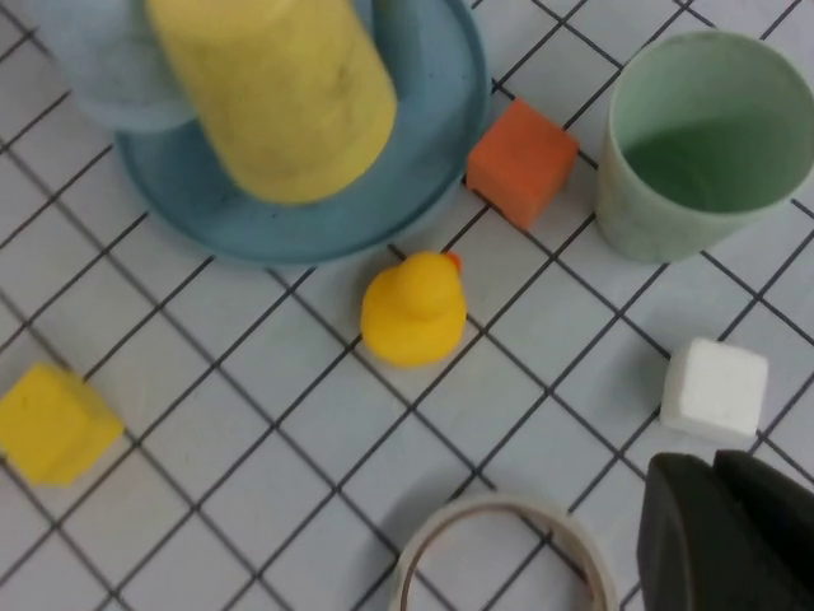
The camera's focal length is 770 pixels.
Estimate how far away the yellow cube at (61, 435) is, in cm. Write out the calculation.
Actual size ≈ 5.0 cm
Opposite edges: (12, 386), (90, 465)
Size in pixels = √((90 - 12)² + (465 - 386)²) = 111 px
Distance from the camera = focal length × actual size / size in pixels = 770 × 5.0 / 111 = 34.7 cm
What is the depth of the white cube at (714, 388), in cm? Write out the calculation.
Actual size ≈ 4.1 cm
Opposite edges: (703, 435), (725, 345)
Size in pixels = √((725 - 703)² + (435 - 345)²) = 93 px
Distance from the camera = focal length × actual size / size in pixels = 770 × 4.1 / 93 = 33.9 cm
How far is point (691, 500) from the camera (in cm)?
9.7
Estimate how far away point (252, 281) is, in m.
0.40
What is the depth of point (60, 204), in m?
0.42
